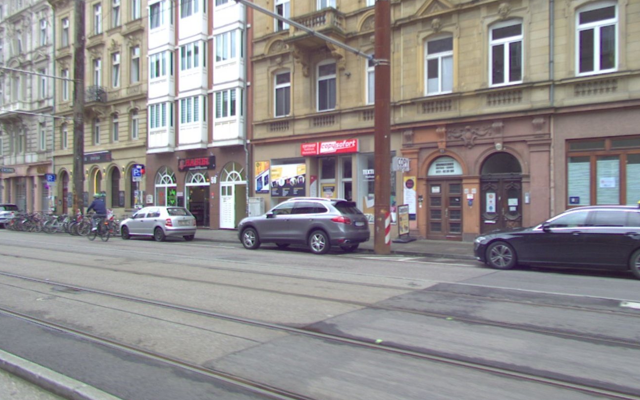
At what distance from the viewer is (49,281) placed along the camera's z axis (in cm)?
938

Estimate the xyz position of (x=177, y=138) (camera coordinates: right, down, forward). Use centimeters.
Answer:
(-781, -329, 2735)

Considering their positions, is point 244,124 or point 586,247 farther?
point 244,124

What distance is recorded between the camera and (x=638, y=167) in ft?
45.8

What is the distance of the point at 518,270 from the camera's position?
436 inches

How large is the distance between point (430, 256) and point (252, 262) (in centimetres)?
551

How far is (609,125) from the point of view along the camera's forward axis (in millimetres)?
14327

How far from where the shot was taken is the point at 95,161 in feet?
107

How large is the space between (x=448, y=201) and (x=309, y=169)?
658 cm

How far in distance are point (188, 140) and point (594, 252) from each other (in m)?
20.8

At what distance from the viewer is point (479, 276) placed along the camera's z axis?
33.1 ft

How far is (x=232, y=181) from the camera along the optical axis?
25.8 meters

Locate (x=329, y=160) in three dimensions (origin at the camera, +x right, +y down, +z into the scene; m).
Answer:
(0.44, -1.71, 21.68)

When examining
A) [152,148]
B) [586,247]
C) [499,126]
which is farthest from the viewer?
[152,148]

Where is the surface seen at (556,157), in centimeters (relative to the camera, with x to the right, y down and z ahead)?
(752, -130, 1522)

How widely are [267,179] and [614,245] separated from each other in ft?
52.1

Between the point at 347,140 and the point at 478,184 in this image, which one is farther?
the point at 347,140

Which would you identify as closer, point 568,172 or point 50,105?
point 568,172

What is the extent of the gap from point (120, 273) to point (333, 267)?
15.1 ft

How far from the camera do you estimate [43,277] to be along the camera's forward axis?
32.7ft

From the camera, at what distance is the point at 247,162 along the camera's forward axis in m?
23.7

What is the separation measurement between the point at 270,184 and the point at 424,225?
8.06 metres

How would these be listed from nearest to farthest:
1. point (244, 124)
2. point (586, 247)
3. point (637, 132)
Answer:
1. point (586, 247)
2. point (637, 132)
3. point (244, 124)
